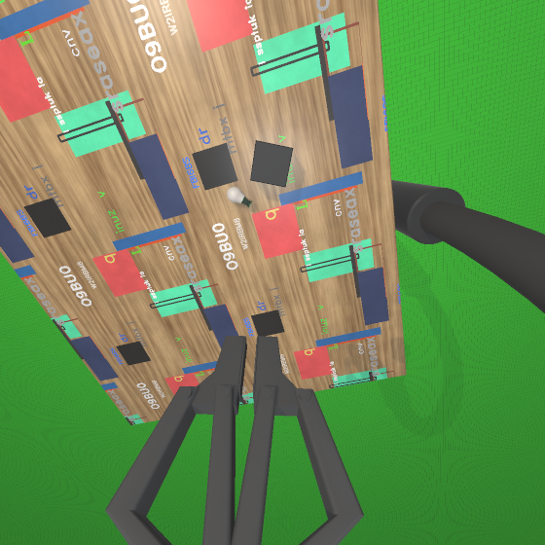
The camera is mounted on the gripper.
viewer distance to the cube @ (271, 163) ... 13 in
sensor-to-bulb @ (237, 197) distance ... 15 in
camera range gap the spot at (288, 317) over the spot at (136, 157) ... 5 in
